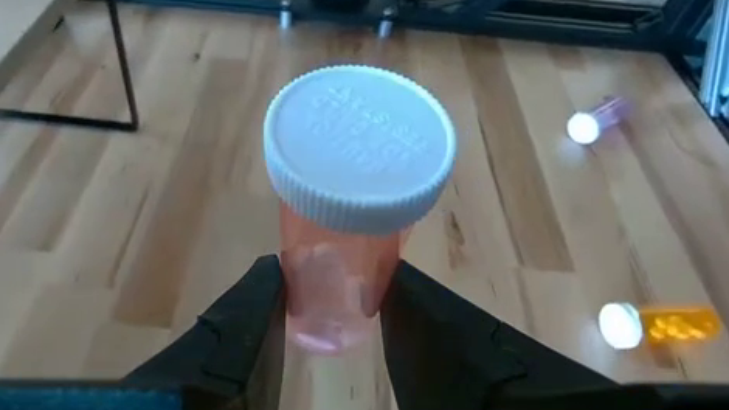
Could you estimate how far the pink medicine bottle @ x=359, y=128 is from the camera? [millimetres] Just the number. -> 71
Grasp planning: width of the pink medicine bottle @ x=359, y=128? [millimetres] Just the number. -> 24
